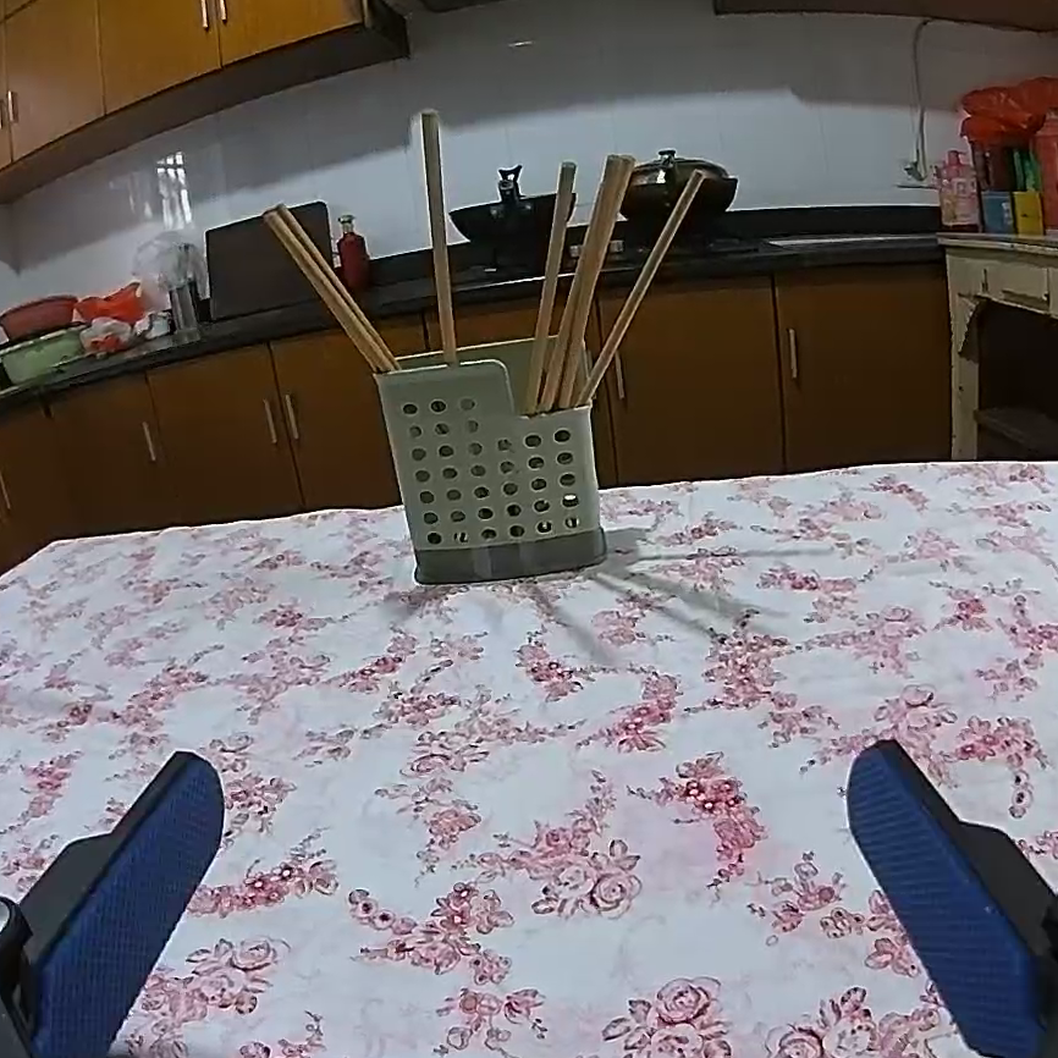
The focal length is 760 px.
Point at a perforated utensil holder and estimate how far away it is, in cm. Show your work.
Pixel: (501, 490)
Opposite edges: (397, 477), (593, 447)
Size in the image = √((593 − 397)² + (477 − 447)²) = 198 px
Real size ≈ 12.6 cm
Depth = focal length × real size / size in the image = 760 × 12.6 / 198 = 48.4 cm
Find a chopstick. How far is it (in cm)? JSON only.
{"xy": [535, 380], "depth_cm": 43.6}
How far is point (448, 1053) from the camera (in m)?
0.186
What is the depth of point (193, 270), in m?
2.131
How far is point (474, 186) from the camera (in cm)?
198.5
